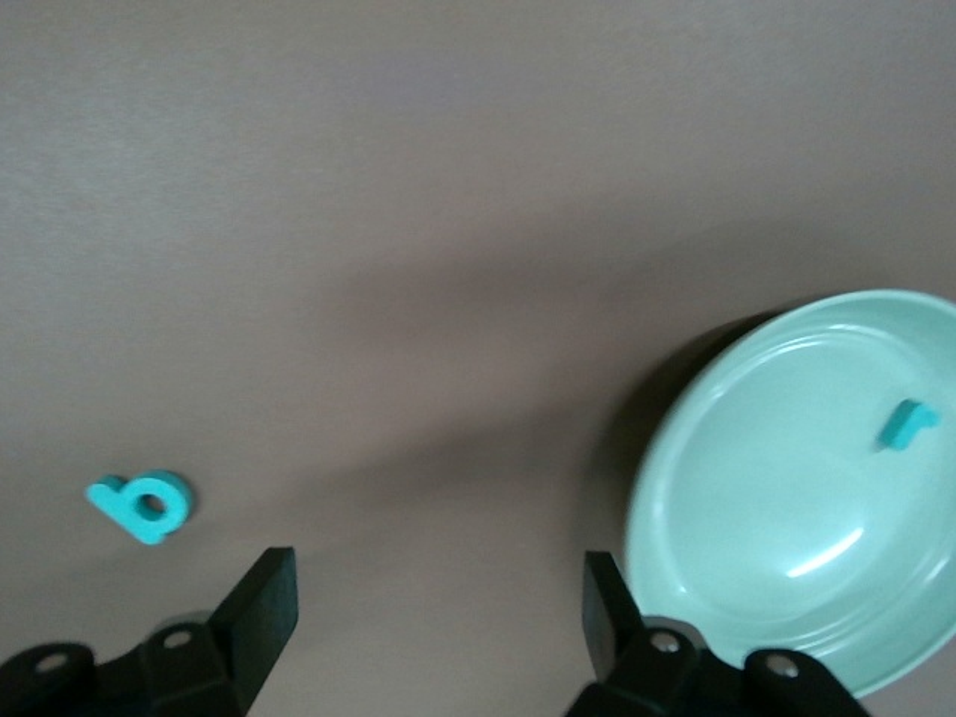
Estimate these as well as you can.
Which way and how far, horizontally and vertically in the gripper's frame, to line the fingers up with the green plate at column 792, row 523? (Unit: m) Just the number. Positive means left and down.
[-0.158, 0.029]
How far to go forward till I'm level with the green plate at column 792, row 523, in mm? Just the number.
102
